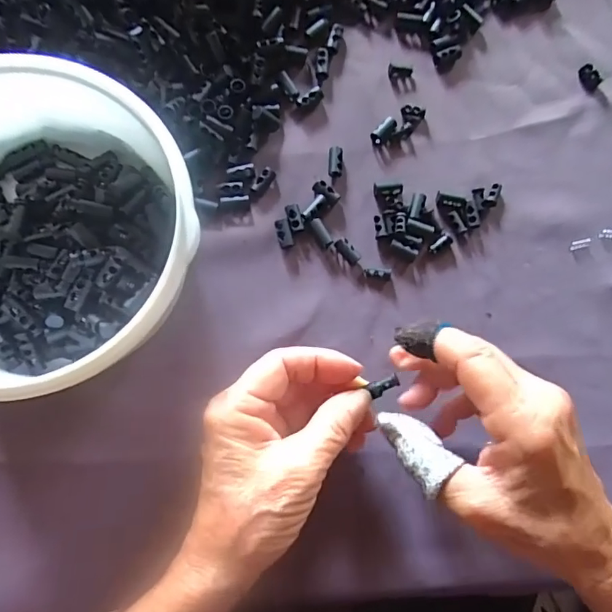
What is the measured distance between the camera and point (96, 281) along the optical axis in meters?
0.264

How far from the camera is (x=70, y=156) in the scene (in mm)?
299

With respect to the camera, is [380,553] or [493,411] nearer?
[493,411]

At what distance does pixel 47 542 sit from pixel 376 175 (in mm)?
298

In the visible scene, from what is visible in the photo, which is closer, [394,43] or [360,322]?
[360,322]

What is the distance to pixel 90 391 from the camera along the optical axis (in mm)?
290

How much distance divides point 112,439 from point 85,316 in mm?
78

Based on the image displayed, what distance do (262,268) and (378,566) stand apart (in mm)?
190

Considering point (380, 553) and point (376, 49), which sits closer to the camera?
point (380, 553)

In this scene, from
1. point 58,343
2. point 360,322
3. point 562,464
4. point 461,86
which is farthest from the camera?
point 461,86

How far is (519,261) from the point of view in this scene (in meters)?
0.326

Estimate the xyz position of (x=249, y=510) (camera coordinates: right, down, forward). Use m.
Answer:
(-0.025, 0.092, 0.220)

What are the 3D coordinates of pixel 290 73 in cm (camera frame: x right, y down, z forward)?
(-1.0, -15.6, 32.8)

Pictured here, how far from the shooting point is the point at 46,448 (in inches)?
11.10

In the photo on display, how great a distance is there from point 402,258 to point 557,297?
109 mm

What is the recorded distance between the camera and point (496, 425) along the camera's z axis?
21.4 cm

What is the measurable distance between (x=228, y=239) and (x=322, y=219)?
0.062 meters

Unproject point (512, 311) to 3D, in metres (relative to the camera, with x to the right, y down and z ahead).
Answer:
(0.136, 0.004, 0.322)

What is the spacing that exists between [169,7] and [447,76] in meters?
0.188

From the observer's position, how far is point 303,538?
0.284 metres

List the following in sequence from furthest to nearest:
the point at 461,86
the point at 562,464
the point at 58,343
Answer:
1. the point at 461,86
2. the point at 58,343
3. the point at 562,464

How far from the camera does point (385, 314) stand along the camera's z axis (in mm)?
312

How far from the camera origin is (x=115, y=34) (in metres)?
0.282
